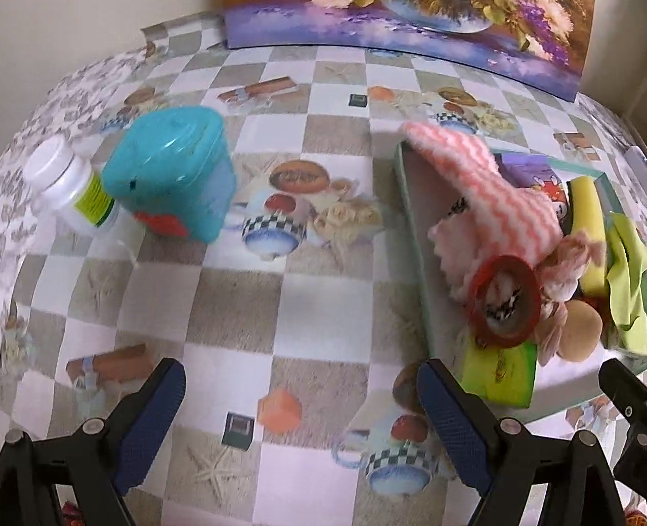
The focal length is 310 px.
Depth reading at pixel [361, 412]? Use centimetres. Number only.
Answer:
18.9
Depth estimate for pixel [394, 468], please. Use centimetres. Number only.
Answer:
17.2
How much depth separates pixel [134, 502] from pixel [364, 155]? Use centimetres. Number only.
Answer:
13.2
